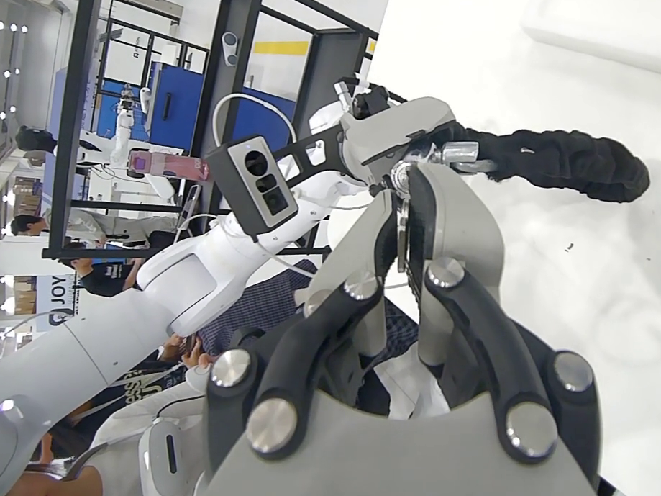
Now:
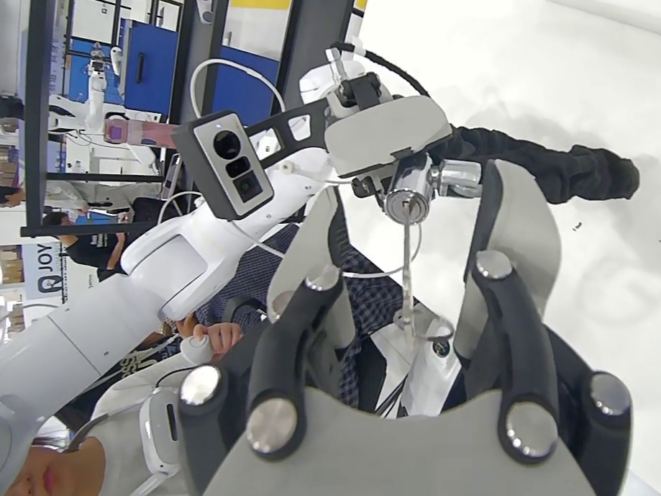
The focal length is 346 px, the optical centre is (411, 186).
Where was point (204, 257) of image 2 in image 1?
[214, 276]
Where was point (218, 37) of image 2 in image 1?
[240, 78]
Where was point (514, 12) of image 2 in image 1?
[507, 51]
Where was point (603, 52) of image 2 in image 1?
[588, 85]
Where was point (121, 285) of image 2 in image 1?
[135, 298]
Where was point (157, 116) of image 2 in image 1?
[179, 151]
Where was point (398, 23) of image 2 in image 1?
[403, 63]
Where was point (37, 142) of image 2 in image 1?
[66, 172]
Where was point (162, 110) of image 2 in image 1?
[185, 146]
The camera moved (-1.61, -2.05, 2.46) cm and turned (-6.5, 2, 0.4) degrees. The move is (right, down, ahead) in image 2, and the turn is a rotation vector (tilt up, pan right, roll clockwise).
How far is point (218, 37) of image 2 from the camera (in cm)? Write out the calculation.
In image 1: (240, 78)
Lens distortion: small
Corrected for the turn = (240, 78) rotated by (6.5, -2, -0.4) degrees = (216, 32)
Shift in y = 32 - 37 = -5 px, too small to triangulate
Depth: about 85.4 cm
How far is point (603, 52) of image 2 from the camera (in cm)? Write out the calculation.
In image 1: (588, 85)
Lens distortion: too large to triangulate
Depth: about 36.4 cm
